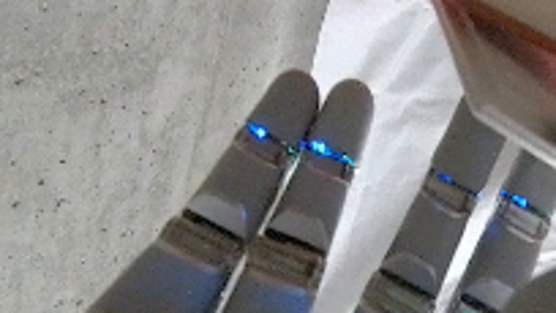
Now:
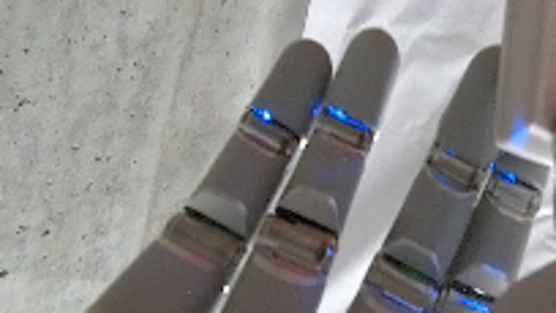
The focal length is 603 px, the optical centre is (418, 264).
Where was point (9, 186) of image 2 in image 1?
[49, 271]
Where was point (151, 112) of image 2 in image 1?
[169, 187]
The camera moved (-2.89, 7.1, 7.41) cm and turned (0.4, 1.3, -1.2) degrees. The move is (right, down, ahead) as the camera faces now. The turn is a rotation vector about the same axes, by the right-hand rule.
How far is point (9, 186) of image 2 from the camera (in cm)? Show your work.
Same point in image 1: (49, 271)
Lens distortion: small, but non-square pixels can throw off triangulation
Estimated depth ≈ 56.9 cm
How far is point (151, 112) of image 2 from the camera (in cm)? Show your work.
Same point in image 1: (169, 187)
Lens distortion: small, but non-square pixels can throw off triangulation
Estimated depth ≈ 71.9 cm
